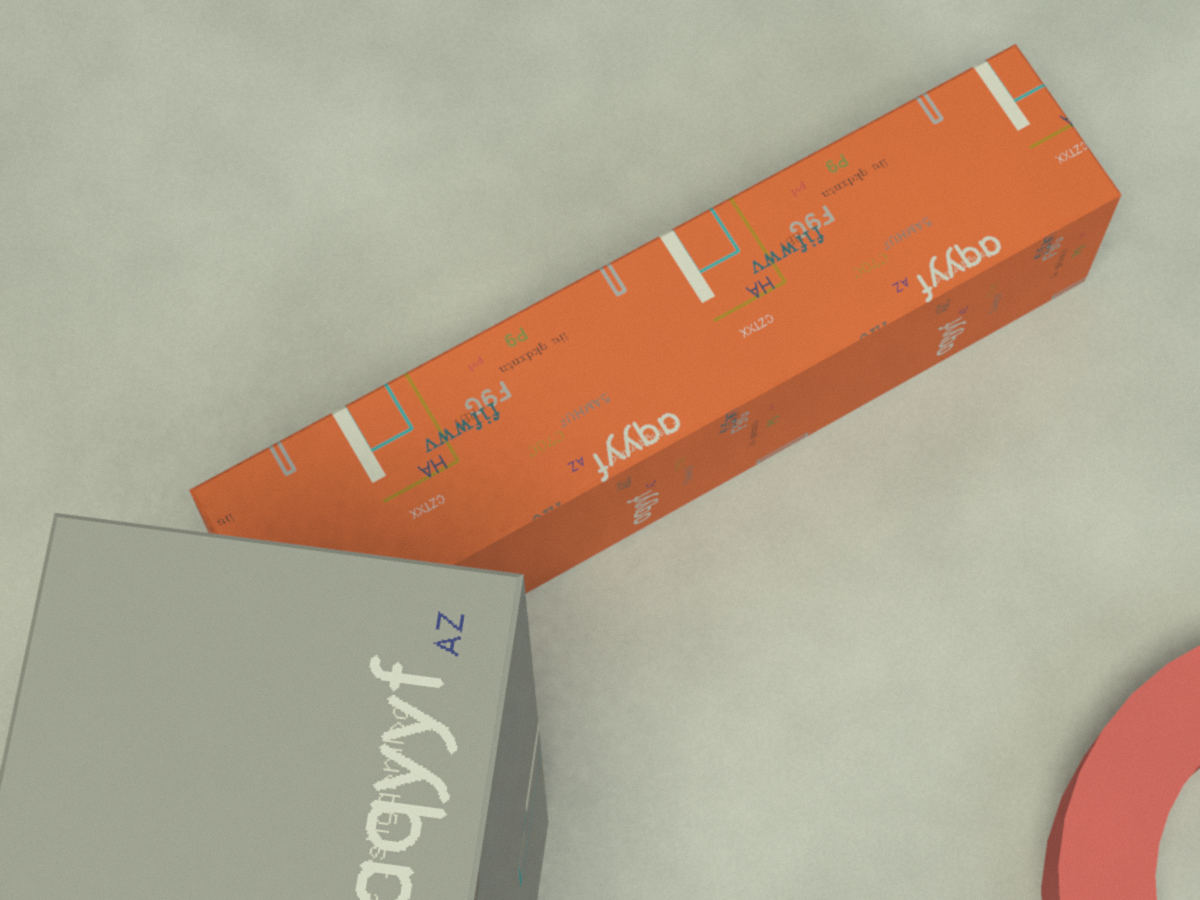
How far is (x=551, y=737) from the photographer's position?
594 mm

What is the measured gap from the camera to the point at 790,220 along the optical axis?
57.9 centimetres

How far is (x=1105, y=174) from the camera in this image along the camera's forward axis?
1.910ft

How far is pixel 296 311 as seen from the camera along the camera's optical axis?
625 millimetres

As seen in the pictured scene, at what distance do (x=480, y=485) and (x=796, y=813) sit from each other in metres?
0.099

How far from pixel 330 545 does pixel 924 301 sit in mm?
131

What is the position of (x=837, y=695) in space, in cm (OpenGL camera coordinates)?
(5.1, -5.2, -59.6)

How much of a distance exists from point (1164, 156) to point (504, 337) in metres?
0.168

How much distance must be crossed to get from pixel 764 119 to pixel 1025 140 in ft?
0.251

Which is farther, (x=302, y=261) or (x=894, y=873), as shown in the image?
(x=302, y=261)

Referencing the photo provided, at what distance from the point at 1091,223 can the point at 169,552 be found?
0.820 ft

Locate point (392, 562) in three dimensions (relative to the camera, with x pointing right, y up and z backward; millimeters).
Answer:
(-31, -17, -412)

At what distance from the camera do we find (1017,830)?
58.7 centimetres

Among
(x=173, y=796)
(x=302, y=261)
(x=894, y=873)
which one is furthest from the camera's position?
(x=302, y=261)

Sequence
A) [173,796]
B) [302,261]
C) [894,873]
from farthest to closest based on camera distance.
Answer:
[302,261] → [894,873] → [173,796]

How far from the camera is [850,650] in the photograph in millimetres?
600

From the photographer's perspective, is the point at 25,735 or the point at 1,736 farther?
the point at 1,736

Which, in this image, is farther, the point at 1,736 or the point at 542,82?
the point at 542,82

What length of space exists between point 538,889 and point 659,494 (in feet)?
0.283

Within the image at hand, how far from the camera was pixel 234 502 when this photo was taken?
55.9cm

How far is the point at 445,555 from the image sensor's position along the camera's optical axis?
55.5cm

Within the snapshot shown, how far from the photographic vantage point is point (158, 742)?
1.323 feet

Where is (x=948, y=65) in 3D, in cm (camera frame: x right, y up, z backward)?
(8.0, 8.9, -64.4)
